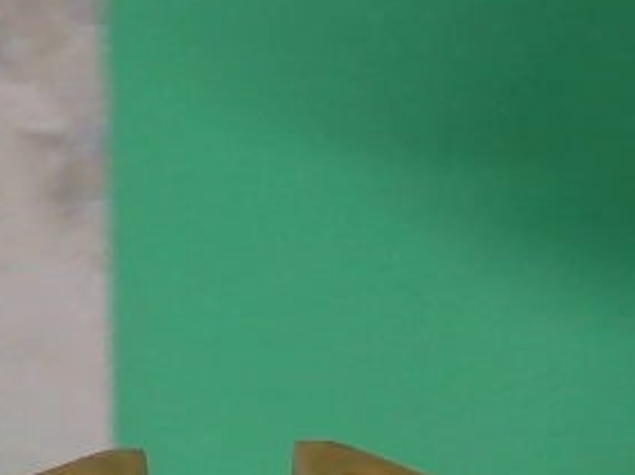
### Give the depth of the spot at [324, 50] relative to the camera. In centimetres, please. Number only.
13.3

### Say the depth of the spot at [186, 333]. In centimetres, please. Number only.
16.9

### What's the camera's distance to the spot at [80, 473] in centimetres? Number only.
8.3

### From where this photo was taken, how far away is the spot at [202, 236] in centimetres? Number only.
15.9

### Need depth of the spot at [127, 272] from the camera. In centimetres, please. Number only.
17.2

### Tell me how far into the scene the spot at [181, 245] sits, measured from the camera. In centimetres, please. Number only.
16.2

